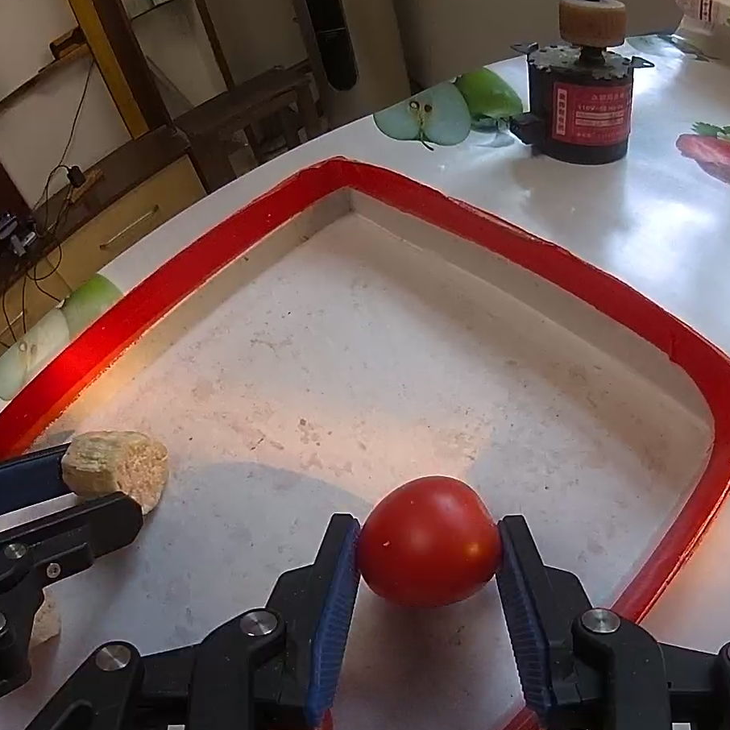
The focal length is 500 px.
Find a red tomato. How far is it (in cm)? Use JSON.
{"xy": [431, 542], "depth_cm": 10.4}
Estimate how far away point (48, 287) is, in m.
1.236
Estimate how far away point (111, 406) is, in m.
0.185
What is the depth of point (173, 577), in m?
0.141
